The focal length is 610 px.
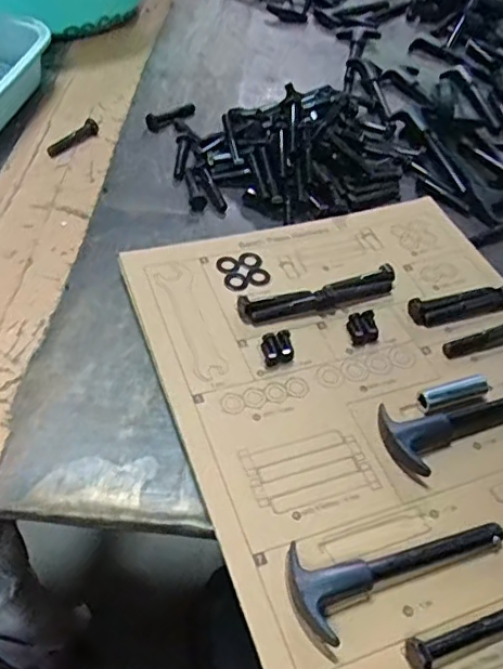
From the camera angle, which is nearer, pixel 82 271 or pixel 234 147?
pixel 82 271

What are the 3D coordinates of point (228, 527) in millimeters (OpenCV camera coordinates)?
(-14, 113, 354)

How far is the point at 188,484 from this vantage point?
1.267 ft

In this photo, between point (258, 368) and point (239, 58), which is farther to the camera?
point (239, 58)

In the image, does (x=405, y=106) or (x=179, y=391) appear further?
(x=405, y=106)

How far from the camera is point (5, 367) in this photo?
0.436 m

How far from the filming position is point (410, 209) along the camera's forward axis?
1.891 feet

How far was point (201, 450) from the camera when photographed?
1.266 feet

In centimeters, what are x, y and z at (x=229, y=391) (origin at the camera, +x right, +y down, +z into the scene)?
(-1.6, 4.0, 42.4)

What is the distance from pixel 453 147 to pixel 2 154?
0.483 metres

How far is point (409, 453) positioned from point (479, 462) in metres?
0.055

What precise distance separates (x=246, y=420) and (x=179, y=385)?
5.2cm

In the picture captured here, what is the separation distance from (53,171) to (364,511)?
441 millimetres

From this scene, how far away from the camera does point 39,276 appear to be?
50.1 centimetres

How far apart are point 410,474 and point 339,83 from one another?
54.6cm

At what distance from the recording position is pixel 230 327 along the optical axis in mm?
466

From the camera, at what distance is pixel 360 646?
0.320 metres

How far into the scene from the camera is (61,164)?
0.607m

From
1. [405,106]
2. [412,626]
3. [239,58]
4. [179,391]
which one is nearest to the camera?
[412,626]

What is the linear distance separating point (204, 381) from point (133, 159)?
303mm

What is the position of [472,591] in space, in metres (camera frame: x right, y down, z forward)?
(0.124, 0.145, 0.344)

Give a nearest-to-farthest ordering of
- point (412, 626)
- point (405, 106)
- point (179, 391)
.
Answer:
1. point (412, 626)
2. point (179, 391)
3. point (405, 106)

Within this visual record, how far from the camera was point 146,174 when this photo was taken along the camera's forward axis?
1.990 feet
